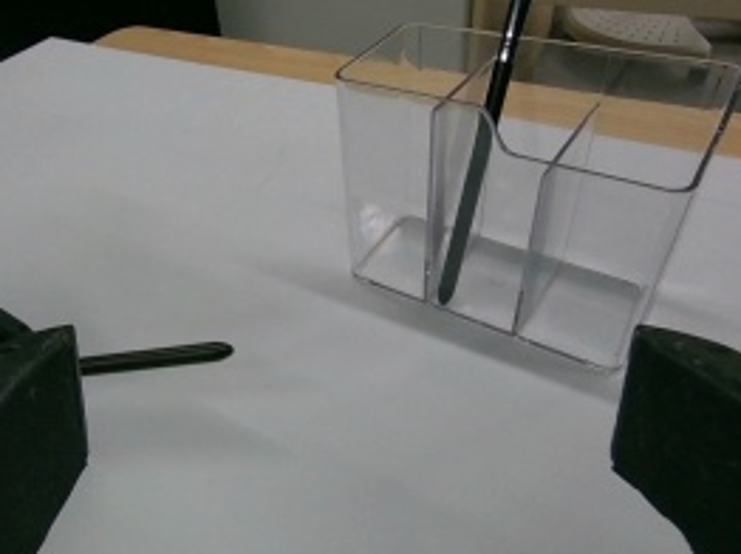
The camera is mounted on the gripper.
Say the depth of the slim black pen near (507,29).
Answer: 9.2 inches
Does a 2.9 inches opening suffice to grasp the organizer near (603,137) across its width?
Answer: Nope
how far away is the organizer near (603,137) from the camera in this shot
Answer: 9.5 inches
